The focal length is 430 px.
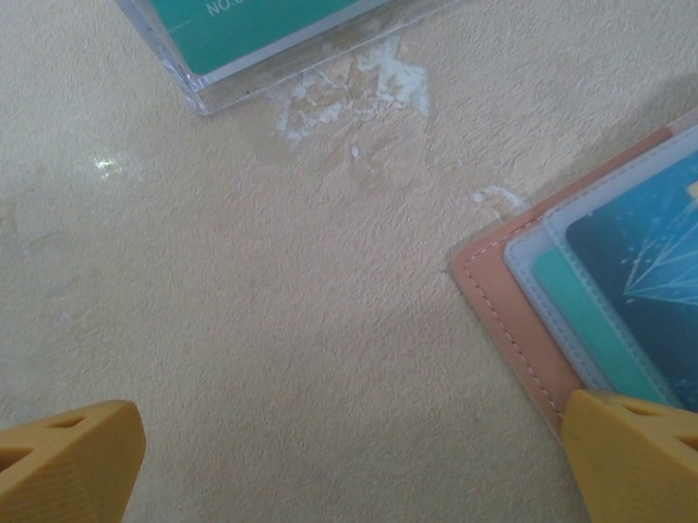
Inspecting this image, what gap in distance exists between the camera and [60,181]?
12.8 cm

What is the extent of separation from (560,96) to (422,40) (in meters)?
0.04

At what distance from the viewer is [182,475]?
0.11 metres

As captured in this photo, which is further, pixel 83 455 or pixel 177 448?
pixel 177 448

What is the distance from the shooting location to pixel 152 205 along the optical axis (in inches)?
4.77

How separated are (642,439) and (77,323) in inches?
5.37

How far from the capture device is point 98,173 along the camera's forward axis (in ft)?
0.41

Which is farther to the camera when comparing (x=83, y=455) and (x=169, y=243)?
(x=169, y=243)

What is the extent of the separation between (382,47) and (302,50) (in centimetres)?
2.2

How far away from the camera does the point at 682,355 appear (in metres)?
0.09

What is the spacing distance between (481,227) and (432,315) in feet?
0.08

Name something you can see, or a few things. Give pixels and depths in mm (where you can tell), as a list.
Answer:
- dark blue card (645, 251): 90 mm
- teal card (596, 332): 92 mm
- clear case (251, 45)

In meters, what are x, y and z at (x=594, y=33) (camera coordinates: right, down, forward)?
(0.063, -0.057, 0.106)

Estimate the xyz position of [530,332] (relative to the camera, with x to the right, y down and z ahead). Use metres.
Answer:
(0.043, 0.017, 0.099)

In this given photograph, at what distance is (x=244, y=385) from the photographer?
0.361ft

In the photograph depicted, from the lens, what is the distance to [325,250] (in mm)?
111

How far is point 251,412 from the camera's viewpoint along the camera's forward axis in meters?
0.11
